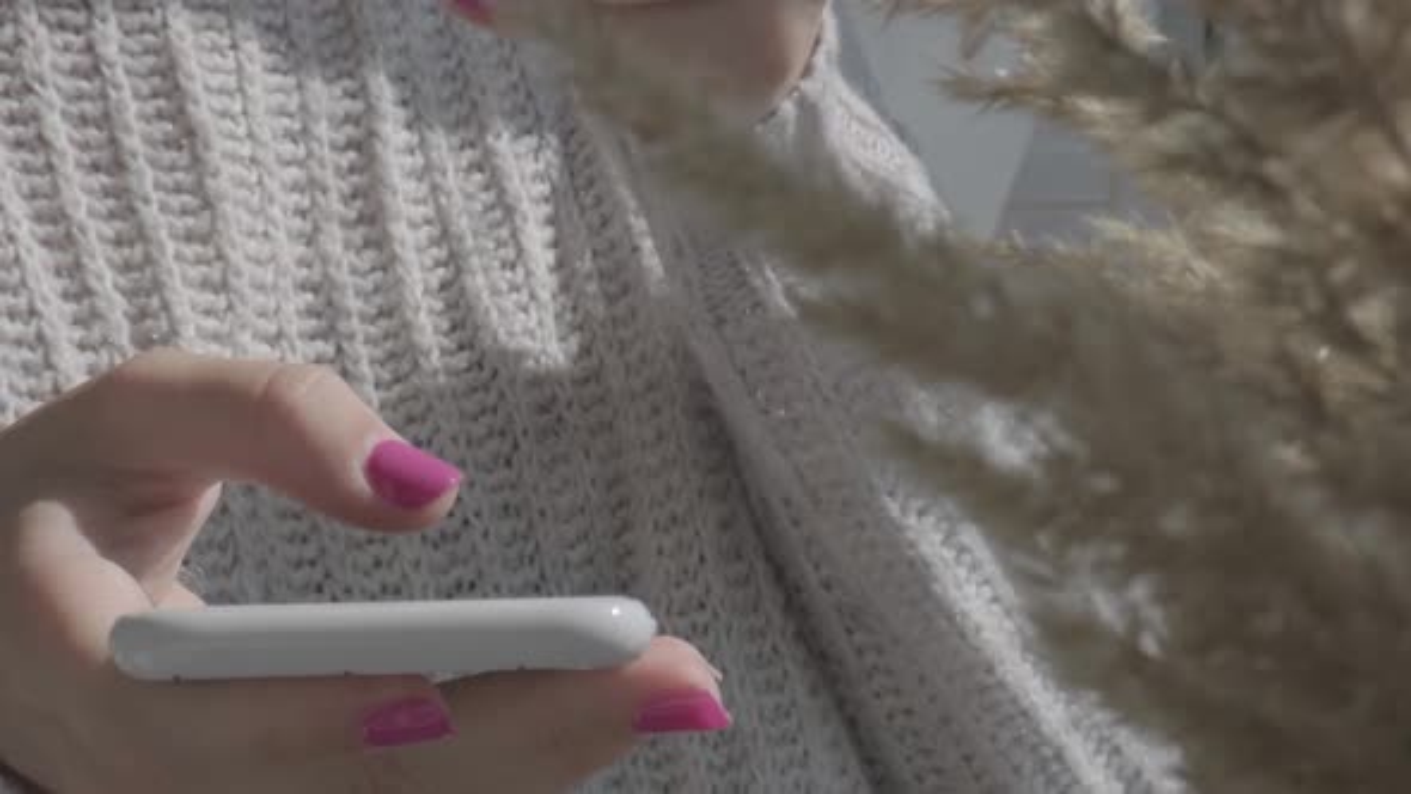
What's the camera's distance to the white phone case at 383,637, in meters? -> 0.418 meters
